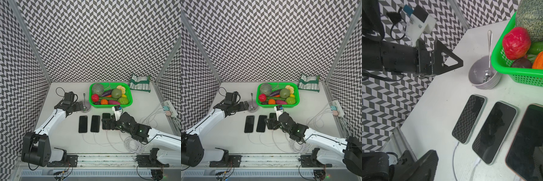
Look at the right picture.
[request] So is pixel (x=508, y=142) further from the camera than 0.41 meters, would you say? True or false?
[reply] False.
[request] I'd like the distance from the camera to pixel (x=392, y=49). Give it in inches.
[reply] 9.0 inches.
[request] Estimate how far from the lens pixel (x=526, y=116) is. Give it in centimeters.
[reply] 20.9 centimeters.
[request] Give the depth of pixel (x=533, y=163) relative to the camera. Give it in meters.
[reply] 0.166 meters.
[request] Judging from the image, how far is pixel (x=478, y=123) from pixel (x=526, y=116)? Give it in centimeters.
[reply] 13.4 centimeters.
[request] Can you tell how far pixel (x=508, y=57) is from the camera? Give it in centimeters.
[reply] 25.6 centimeters.
